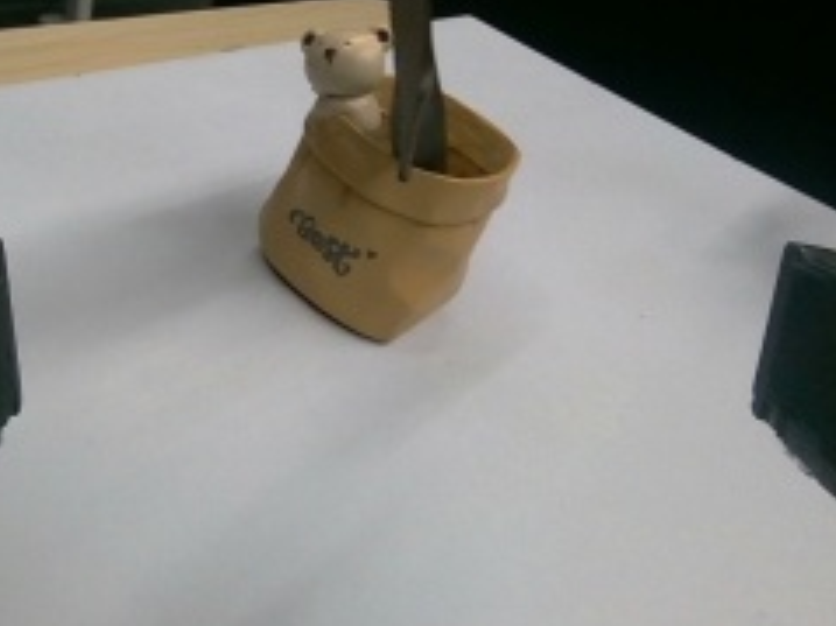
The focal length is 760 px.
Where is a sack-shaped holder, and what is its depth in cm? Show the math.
Pixel: (372, 236)
Edge pixels: (295, 158), (469, 249)
Size in pixels = √((469 − 295)² + (249 − 158)²) = 196 px
Actual size ≈ 7.1 cm
Depth = focal length × actual size / size in pixels = 760 × 7.1 / 196 = 27.5 cm
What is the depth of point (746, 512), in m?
0.273
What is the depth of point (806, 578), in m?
0.255
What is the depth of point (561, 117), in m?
0.531
